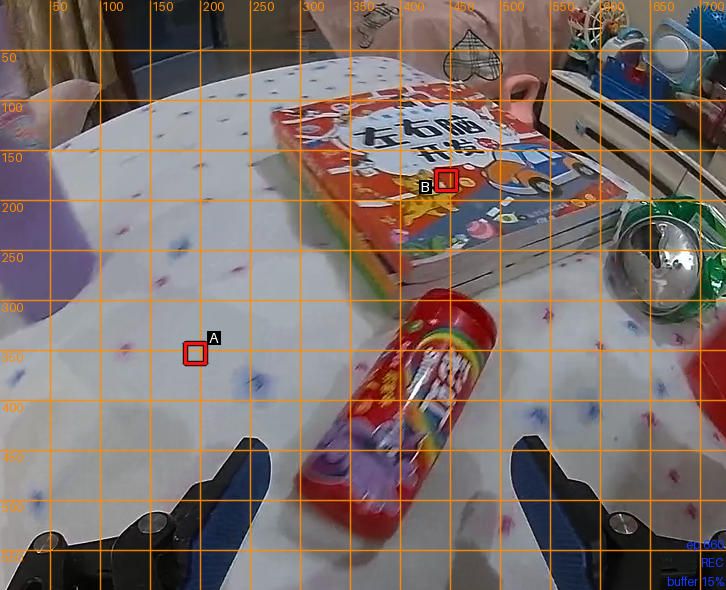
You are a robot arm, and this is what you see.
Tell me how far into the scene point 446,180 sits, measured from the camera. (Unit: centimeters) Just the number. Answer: 20
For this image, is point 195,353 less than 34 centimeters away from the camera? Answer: yes
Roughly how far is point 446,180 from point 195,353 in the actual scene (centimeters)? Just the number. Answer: 14
